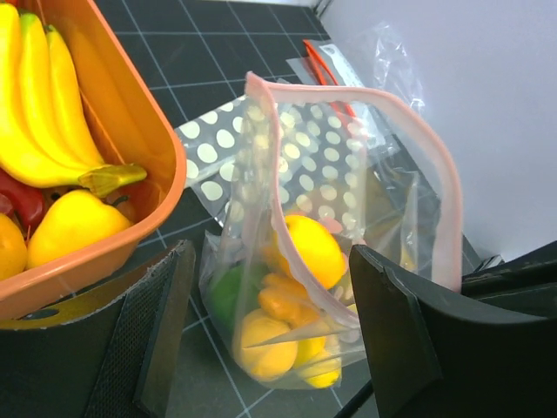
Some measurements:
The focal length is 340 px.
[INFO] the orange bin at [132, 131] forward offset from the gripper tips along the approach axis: 0.181 m.
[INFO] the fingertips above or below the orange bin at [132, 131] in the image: Below.
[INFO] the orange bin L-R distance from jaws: Left 0.133 m.
